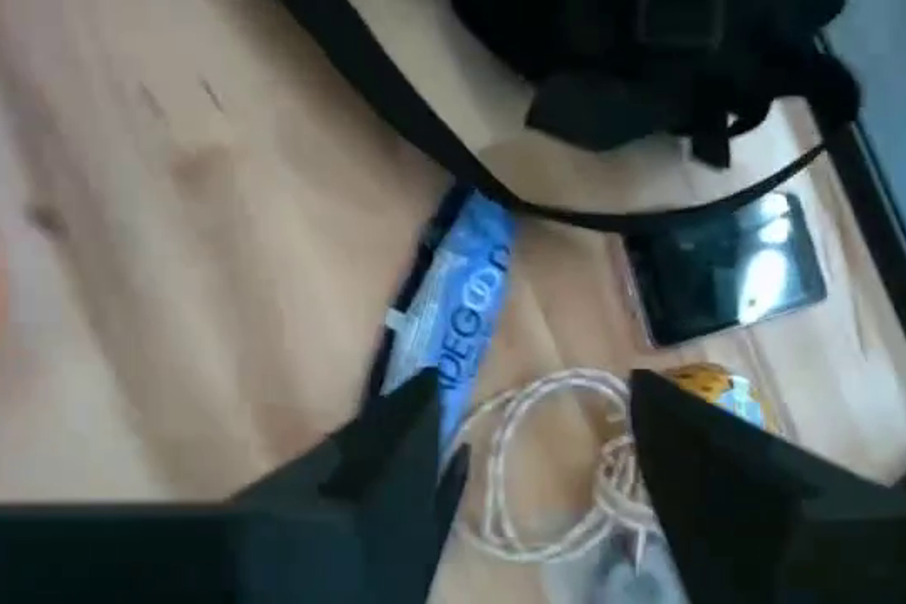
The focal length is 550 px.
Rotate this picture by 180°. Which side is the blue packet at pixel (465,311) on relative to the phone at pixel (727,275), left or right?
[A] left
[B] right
[B]
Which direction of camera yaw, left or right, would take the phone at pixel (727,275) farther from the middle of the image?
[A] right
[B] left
[B]
